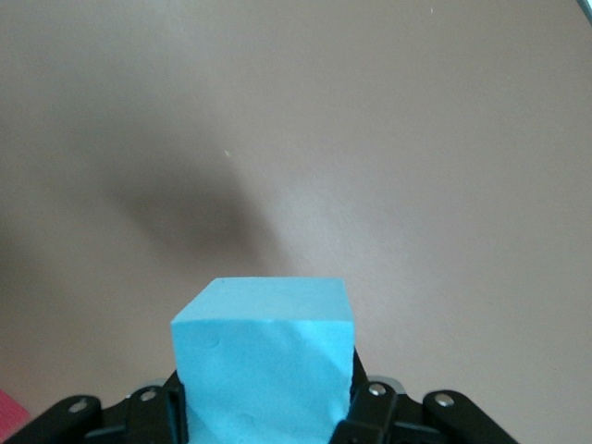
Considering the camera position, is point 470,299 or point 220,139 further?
point 470,299

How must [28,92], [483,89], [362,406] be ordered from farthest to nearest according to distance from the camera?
1. [483,89]
2. [28,92]
3. [362,406]

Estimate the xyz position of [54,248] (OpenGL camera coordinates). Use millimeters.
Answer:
(-208, -21, -302)

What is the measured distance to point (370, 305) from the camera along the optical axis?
329mm

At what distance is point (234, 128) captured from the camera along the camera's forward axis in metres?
0.31

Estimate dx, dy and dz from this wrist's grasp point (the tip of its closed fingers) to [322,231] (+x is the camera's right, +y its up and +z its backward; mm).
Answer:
(32, 52, -157)

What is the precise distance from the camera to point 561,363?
0.35 metres

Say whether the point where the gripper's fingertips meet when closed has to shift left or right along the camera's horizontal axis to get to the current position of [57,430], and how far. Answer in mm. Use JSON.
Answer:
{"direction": "left", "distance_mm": 53}

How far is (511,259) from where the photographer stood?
338 mm

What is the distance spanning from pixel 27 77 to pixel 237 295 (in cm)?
29.1

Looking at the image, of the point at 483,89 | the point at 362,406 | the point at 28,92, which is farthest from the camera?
the point at 483,89

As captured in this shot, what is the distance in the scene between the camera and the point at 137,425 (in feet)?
0.31

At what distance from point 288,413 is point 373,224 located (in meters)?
0.23

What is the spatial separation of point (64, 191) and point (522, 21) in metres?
0.43

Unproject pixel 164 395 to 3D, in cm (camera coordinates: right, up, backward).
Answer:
(-4.2, -5.4, -11.1)

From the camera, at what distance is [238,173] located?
1.022 ft

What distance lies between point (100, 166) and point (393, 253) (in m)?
0.27

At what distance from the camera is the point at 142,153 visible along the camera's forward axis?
0.996 ft

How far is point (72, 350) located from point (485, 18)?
18.52 inches

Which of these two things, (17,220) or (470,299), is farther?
(470,299)

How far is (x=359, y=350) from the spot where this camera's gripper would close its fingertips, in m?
0.19

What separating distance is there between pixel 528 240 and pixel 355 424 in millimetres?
324

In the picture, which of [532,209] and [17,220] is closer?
[17,220]

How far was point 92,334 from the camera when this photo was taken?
30.9cm

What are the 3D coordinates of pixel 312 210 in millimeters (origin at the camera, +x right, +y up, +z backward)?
(12, 12, -319)

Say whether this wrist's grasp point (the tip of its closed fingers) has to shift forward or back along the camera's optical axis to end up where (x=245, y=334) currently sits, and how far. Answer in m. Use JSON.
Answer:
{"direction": "back", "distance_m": 0.052}

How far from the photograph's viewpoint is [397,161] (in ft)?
1.06
